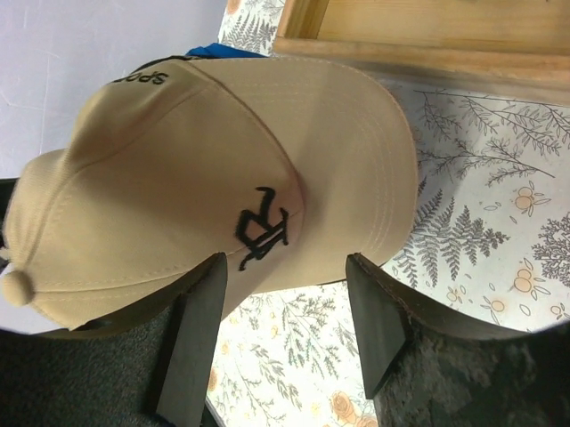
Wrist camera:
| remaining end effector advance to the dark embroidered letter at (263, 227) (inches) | 1.2 |
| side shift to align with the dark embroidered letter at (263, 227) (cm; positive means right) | -1.2 |
